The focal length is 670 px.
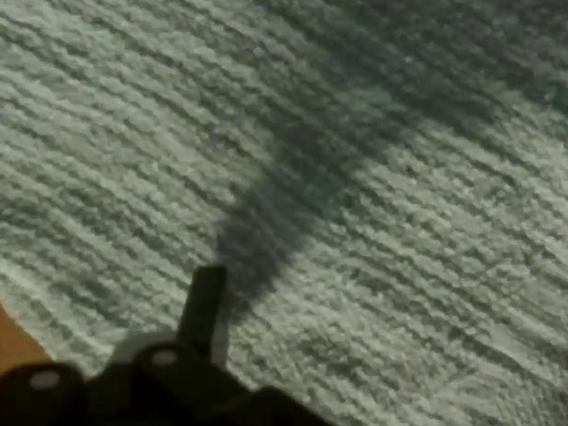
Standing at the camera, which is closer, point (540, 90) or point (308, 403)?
point (540, 90)

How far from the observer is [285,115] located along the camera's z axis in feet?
0.52

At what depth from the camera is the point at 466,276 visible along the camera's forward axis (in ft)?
0.53

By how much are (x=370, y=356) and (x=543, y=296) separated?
4.4cm

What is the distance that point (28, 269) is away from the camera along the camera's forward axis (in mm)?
176

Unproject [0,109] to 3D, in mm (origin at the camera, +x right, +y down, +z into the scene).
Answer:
(-71, -26, 167)

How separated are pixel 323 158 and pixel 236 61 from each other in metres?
0.03

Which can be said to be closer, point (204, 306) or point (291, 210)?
point (204, 306)

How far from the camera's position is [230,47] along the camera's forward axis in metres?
0.16

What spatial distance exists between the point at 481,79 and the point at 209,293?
0.250ft

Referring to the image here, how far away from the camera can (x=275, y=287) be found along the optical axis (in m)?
0.17

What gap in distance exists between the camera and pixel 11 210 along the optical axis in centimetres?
17.3

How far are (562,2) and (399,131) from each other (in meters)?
0.04

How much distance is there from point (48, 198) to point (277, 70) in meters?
0.07

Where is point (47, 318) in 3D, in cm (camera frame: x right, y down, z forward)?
(-6.3, 2.8, 18.0)

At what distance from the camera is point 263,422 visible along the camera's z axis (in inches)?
3.59

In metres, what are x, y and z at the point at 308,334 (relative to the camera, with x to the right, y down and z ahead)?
(0.006, 0.031, 0.170)

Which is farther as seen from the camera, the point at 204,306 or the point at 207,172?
the point at 207,172

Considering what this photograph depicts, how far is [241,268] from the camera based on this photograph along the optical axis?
0.552 ft

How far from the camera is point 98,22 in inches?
6.25

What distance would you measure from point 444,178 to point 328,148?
1.08 inches
